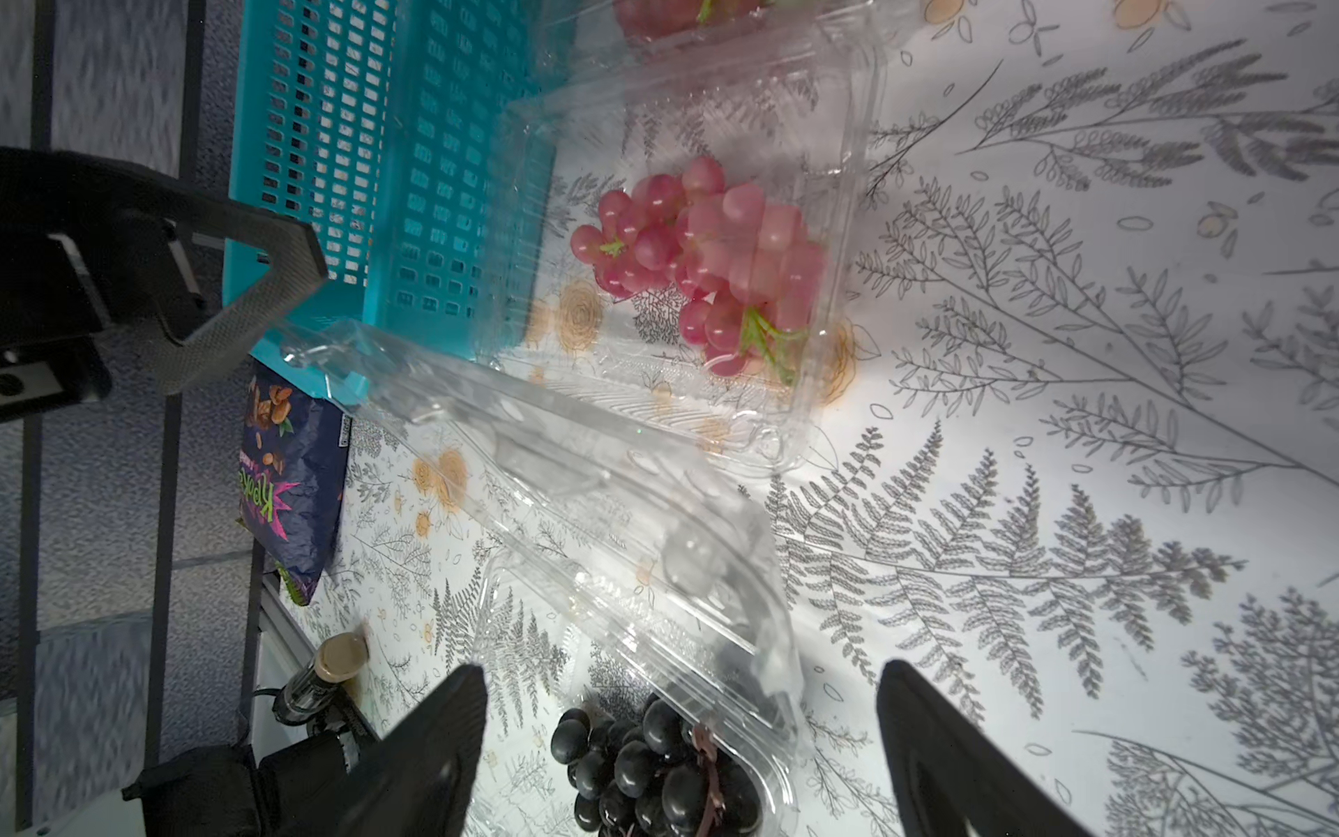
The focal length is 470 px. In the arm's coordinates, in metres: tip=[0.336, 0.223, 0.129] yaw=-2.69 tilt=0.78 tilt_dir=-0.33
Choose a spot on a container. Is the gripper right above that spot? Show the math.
Container: pixel (764, 100)
Where the gripper would land: (846, 569)
Gap right in the image ≈ -0.031 m
Gap up in the image ≈ 0.194 m
Image right, in the arm's axes = (cos(yaw), sin(yaw)) = (cos(-2.69), sin(-2.69)) = (-0.900, -0.436)
Image up, in the arm's axes = (-sin(yaw), cos(yaw)) = (0.436, -0.900)
Move = gap right * image right + gap up * image up = -0.031 * (-0.900, -0.436) + 0.194 * (0.436, -0.900) = (0.112, -0.161) m
Goal = tip + move = (0.336, 0.223) + (0.112, -0.161) = (0.448, 0.062) m
Distance to move = sqrt(0.112^2 + (-0.161)^2) = 0.196 m
Lined up (within 0.02 m)? 0.196 >= 0.02, so no
